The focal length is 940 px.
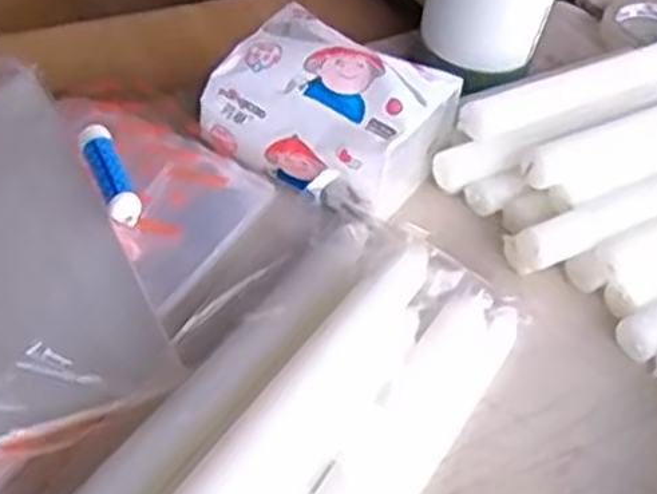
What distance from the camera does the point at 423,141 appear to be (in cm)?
51.5

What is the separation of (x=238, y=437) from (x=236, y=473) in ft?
0.046

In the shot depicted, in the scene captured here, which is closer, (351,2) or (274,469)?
(274,469)

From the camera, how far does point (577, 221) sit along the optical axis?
50.0cm

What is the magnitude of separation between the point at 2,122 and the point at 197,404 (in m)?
0.228

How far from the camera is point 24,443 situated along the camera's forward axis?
0.384 m

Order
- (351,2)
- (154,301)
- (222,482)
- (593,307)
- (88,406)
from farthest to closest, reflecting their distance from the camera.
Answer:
(351,2)
(593,307)
(154,301)
(88,406)
(222,482)

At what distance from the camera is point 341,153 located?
1.610ft

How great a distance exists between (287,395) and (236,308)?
0.069m

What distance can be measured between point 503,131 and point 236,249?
166 millimetres

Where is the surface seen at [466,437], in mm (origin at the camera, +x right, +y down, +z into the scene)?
(63, 86, 430)

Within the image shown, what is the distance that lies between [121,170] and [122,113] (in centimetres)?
6.6

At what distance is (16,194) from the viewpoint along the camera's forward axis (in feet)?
1.497

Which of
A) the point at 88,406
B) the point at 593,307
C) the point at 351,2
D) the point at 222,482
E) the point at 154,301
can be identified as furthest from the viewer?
the point at 351,2

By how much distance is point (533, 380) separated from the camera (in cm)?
45.8

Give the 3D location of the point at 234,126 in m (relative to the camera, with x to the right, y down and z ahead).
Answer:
(-0.053, -0.068, 0.528)

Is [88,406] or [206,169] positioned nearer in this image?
[88,406]

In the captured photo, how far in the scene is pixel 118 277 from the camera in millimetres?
450

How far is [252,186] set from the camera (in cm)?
51.3

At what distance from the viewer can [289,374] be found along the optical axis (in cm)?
37.3

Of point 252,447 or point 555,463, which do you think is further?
point 555,463

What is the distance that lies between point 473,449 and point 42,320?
203 millimetres

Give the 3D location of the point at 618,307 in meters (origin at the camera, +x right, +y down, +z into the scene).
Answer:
(0.152, 0.031, 0.491)
